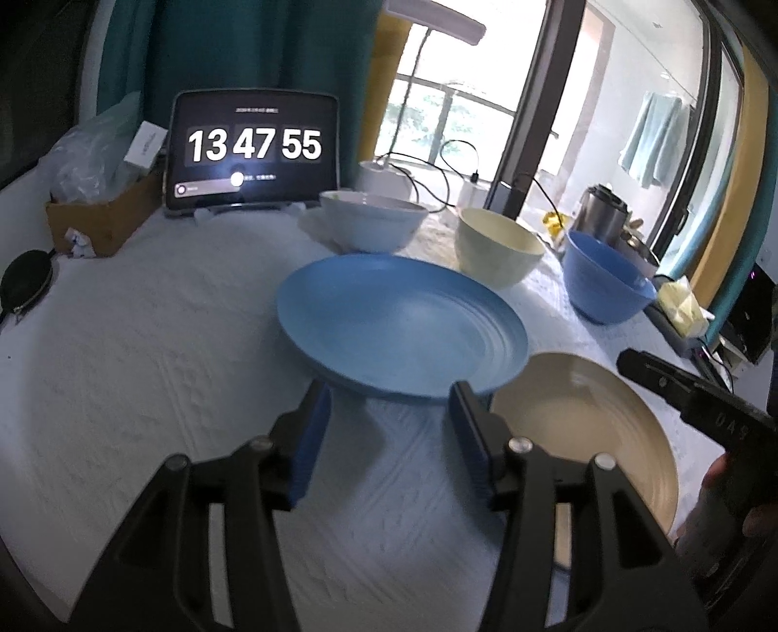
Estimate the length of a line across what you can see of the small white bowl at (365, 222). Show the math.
Physical span ≈ 9.3 cm
Edges: (326, 218), (418, 227)
Span in pixels = √((418 - 326)² + (227 - 218)²) = 92 px
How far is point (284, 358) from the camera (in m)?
0.199
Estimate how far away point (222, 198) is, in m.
0.321
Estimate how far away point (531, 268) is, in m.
0.318
